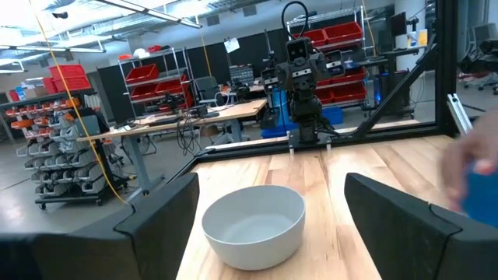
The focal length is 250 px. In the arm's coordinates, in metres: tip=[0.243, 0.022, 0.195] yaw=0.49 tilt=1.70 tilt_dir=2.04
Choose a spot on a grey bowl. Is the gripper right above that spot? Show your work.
Grey bowl: at (253, 225)
Going straight down, the gripper lands: below the image
Gap right in the image ≈ -0.039 m
Gap up in the image ≈ 0.299 m
Image right, in the arm's axes = (cos(yaw), sin(yaw)) = (cos(0.49), sin(0.49)) = (0.882, 0.471)
Image up, in the arm's axes = (-sin(yaw), cos(yaw)) = (-0.471, 0.882)
Move = gap right * image right + gap up * image up = -0.039 * (0.882, 0.471) + 0.299 * (-0.471, 0.882) = (-0.175, 0.245) m
New position = tip + move = (0.243, 0.022) + (-0.175, 0.245) = (0.068, 0.267) m
Length of the move = sqrt((-0.175)^2 + 0.245^2) = 0.301 m
Lined up (within 0.02 m)? 0.301 >= 0.02, so no
